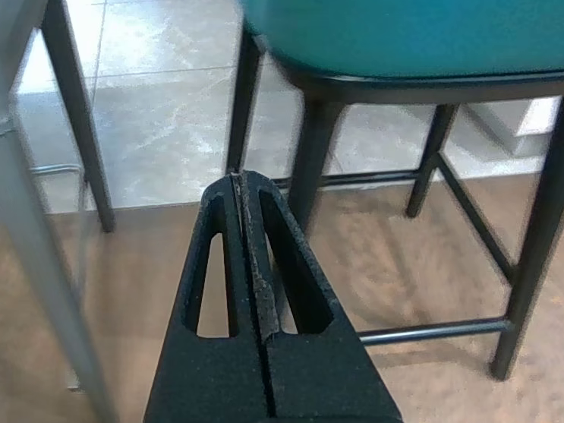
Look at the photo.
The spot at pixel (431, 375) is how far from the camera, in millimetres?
~832 mm.

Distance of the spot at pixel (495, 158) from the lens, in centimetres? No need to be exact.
~125 cm.

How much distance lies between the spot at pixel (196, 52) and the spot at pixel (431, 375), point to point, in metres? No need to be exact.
~1.18 m.

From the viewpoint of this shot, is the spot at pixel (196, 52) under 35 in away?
No.

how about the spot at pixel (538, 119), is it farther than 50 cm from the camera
Yes.

